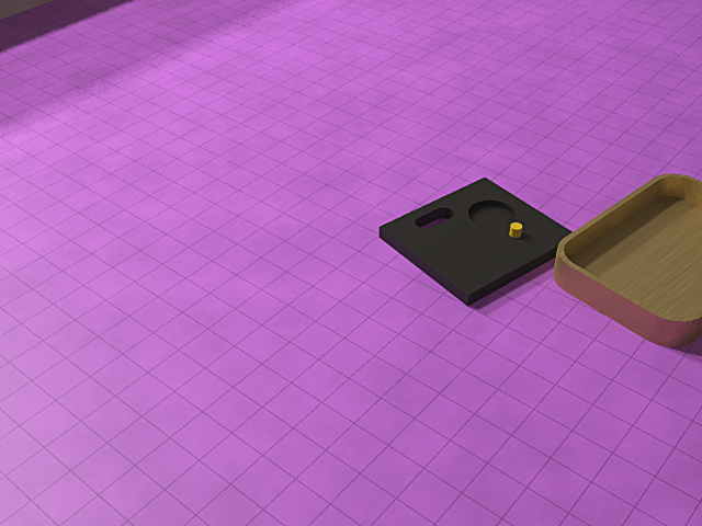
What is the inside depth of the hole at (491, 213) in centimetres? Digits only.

0.6

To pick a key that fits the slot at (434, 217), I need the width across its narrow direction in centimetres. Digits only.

1.7

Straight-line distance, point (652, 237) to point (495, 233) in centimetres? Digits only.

13.3

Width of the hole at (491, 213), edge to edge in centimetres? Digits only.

4.1

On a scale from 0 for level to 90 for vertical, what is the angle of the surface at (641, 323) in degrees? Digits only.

90

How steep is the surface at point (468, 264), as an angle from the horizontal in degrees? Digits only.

0

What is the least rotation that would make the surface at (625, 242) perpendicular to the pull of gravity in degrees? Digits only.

0

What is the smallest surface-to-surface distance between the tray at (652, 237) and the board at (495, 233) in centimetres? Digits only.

0.4

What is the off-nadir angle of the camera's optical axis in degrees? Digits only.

51

